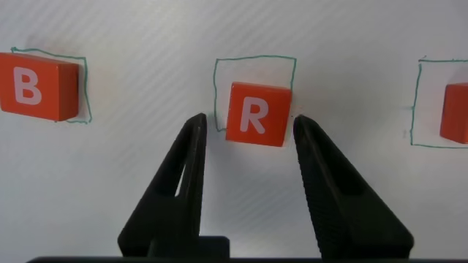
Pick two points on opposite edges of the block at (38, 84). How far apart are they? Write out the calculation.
True size ≈ 3.0 cm
Edges: (33, 116), (43, 58)
Apparent size = sqrt((43 - 33)^2 + (116 - 58)^2) = 59 px
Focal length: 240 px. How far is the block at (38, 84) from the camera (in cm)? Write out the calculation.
Depth = focal length * true size / apparent size = 240 * 3.0 / 59 = 12.2 cm
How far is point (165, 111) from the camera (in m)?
0.13
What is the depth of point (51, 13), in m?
0.12
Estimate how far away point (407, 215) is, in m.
0.15
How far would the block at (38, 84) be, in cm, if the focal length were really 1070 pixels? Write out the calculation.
Depth = focal length * true size / apparent size = 1070 * 3.0 / 59 = 54.4 cm
